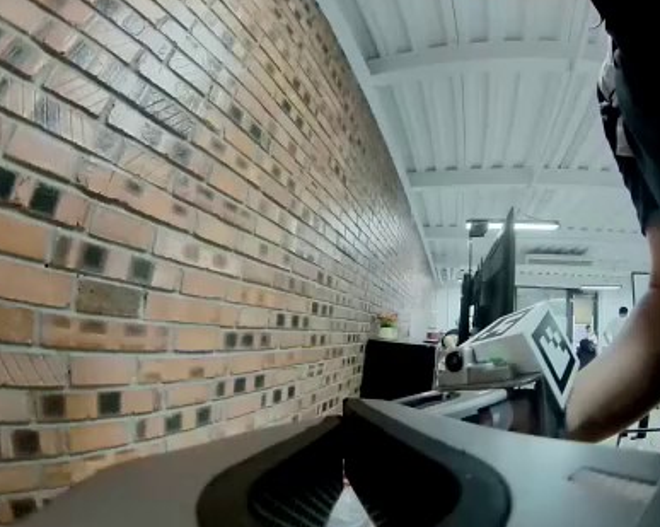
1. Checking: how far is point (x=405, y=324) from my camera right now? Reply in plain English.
It's 2.14 m away.
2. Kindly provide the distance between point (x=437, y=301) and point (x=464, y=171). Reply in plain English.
Estimated: 2.58 m.
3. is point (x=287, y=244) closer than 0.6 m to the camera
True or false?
false
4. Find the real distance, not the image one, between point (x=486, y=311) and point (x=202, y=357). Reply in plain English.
Approximately 1.31 m.
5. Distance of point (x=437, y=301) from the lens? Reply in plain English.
I'd say 4.53 m.
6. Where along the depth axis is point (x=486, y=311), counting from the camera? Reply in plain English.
1.21 m or so.
